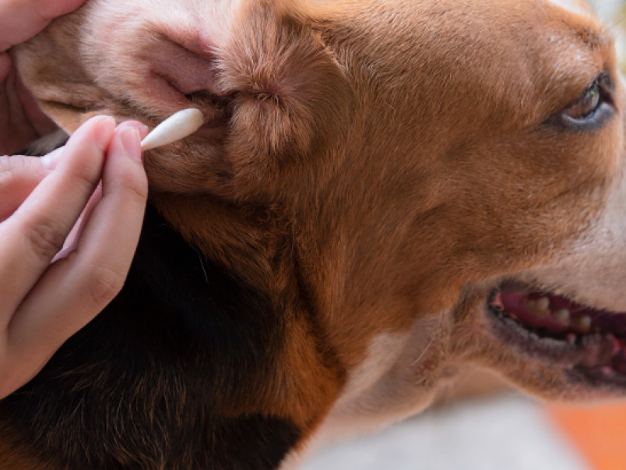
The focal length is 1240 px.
Looking at this photo, what's the depth of the cotton swab?
Answer: About 39.6 cm
Teleop here, how wide is the cotton swab so I can set the jaws?
Answer: About 0.8 cm
